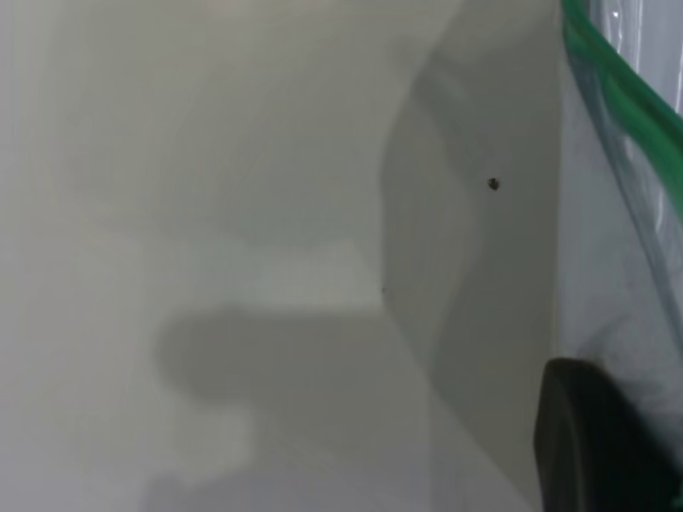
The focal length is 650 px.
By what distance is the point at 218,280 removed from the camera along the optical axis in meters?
0.246

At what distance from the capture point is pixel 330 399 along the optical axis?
241mm

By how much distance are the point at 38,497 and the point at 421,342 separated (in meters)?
0.146

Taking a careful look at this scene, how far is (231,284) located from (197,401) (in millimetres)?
45

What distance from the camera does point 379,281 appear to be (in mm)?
249

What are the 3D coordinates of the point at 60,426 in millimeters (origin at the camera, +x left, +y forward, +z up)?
(103, 236, -58)

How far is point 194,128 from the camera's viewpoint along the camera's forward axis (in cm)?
25.2

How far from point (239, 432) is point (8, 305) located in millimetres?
94

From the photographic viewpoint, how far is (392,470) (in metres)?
0.239

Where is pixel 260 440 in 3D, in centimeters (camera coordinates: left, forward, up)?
(3.2, 23.9, -6.4)

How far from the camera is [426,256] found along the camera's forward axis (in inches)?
9.87

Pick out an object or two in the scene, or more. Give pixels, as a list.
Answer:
- green zipper (624, 101)

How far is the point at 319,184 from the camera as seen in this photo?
253mm

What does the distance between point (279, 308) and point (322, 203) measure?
4.4 centimetres

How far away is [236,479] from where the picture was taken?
0.237 m
